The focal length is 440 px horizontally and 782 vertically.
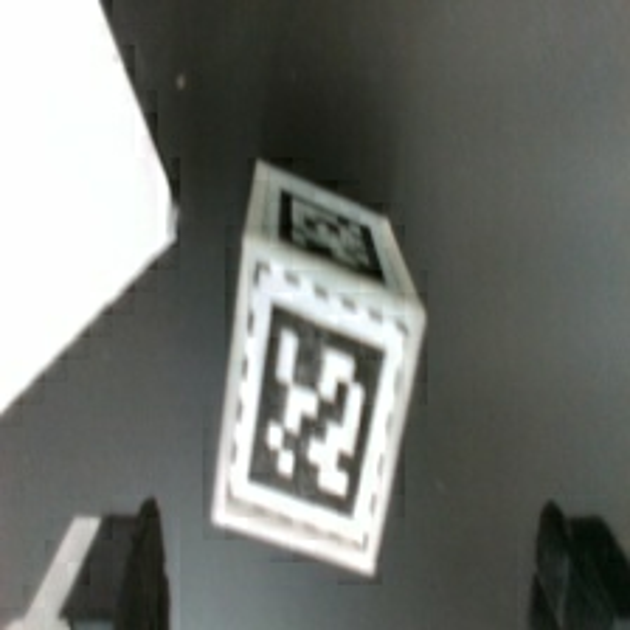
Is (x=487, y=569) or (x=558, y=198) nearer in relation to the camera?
(x=558, y=198)

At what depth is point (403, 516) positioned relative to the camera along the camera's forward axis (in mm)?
119

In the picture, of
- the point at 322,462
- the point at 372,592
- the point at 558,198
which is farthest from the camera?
the point at 372,592

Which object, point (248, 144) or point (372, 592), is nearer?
point (248, 144)

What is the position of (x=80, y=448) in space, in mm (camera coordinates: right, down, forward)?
(-59, 19, 110)

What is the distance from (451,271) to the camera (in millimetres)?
105

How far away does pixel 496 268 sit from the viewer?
0.346 feet

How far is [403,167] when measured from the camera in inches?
3.90

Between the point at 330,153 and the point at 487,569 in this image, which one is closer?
the point at 330,153

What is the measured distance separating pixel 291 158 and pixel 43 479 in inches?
3.02

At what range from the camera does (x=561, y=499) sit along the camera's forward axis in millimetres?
120

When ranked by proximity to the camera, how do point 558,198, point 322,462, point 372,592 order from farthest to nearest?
point 372,592, point 558,198, point 322,462

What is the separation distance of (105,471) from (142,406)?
0.014m

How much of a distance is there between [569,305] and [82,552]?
10.7 cm

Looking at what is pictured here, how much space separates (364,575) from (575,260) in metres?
0.070

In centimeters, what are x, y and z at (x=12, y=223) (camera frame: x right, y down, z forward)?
(-6.7, -1.1, 9.7)

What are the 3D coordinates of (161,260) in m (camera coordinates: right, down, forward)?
(-0.036, -0.006, 0.101)

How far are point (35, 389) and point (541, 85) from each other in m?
0.122

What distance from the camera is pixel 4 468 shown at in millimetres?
110

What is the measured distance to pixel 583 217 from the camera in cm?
10.4

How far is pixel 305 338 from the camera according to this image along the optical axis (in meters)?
0.074

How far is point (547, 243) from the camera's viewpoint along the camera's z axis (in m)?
0.105
